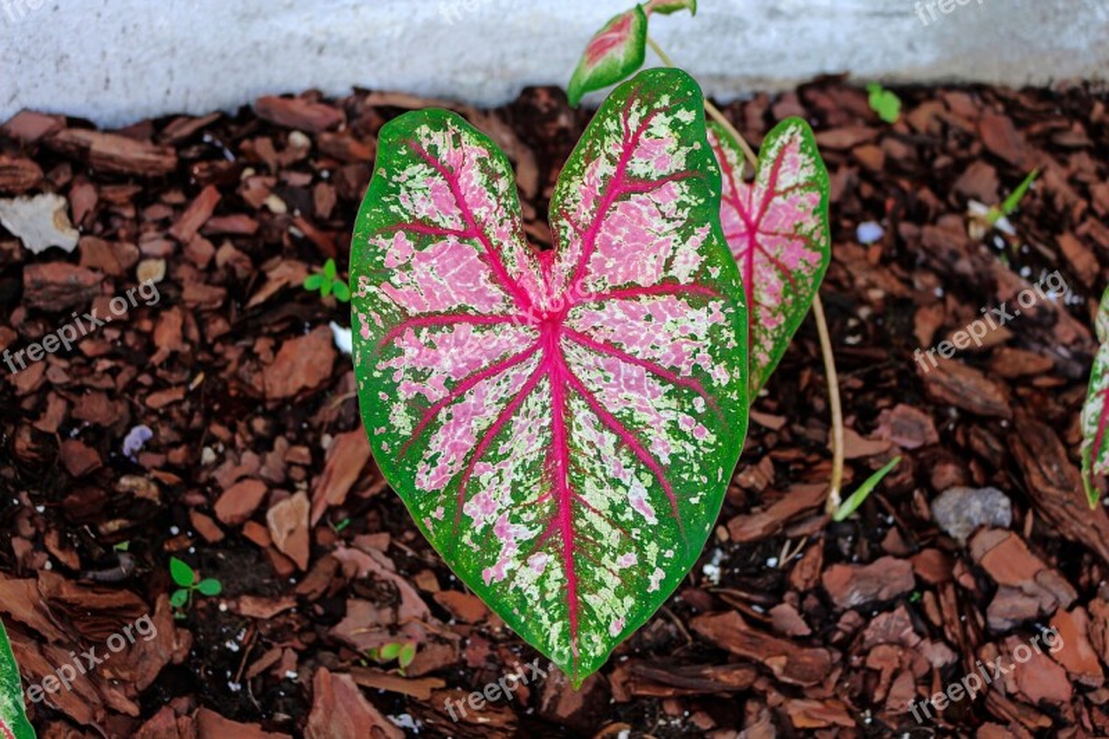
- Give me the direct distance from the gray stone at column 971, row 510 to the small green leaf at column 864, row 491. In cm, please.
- Straight line: 5.6 centimeters.
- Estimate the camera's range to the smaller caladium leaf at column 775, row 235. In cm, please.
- It's about 55.9 centimeters away.
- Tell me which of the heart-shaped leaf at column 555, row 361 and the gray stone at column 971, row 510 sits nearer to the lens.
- The closer one is the heart-shaped leaf.
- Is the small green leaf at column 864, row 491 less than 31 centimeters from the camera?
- no
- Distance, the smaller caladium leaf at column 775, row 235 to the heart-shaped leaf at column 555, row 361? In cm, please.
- It comes to 11.7 centimeters.
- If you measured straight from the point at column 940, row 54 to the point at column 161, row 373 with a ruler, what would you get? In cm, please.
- approx 38.2 centimeters
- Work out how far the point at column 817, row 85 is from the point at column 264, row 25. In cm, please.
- Roughly 25.7 centimeters in a straight line.
